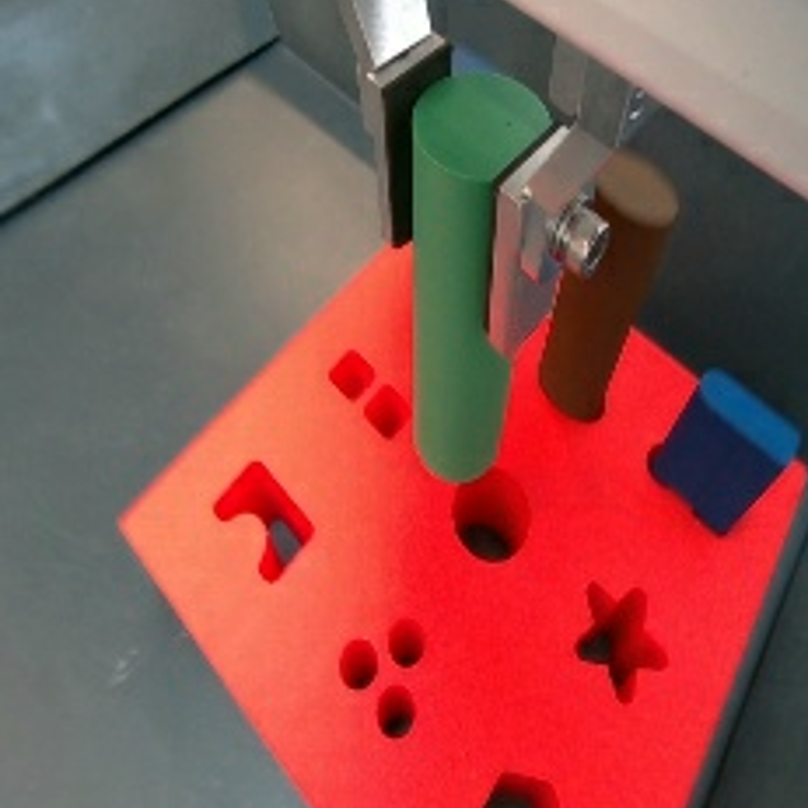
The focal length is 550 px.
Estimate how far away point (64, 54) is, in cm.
39.6
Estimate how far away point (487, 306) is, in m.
0.146
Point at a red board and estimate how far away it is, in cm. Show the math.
Pixel: (557, 631)
Opposite edges: (178, 464), (735, 670)
Span in pixels = √((735 - 178)² + (670 - 464)²) = 594 px
Actual span ≈ 25.1 cm
Distance from the camera = focal length × actual span / span in pixels = 550 × 25.1 / 594 = 23.2 cm
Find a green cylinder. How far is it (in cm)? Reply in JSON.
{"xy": [466, 131], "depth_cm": 13.1}
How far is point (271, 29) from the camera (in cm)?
48.2
